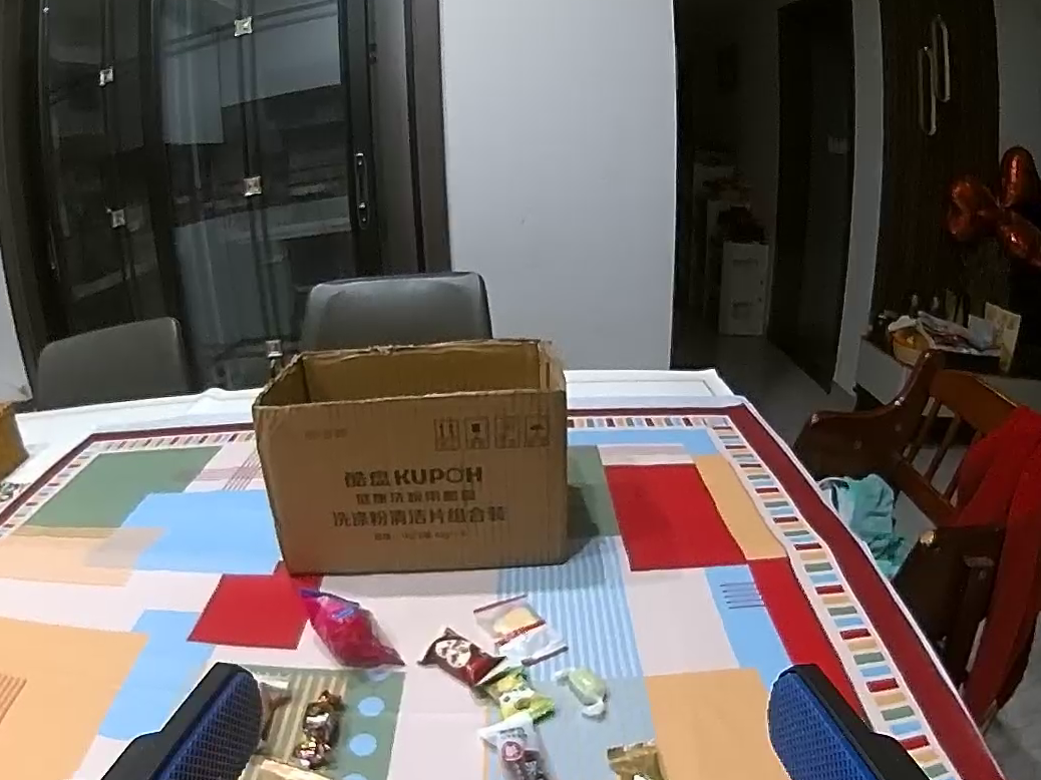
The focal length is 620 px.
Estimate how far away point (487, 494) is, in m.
0.463
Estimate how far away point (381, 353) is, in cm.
55.5
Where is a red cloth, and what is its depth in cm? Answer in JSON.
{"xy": [1016, 473], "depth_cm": 57.6}
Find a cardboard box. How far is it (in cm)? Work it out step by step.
Location: (425, 455)
Edge pixels: (262, 464), (565, 450)
Size in pixels = √((565 − 262)² + (464 − 450)²) = 303 px
Actual size ≈ 22.9 cm
Depth = focal length × actual size / size in pixels = 620 × 22.9 / 303 = 46.9 cm
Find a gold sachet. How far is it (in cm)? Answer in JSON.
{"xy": [637, 763], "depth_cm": 32.4}
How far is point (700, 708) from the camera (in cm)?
36.5
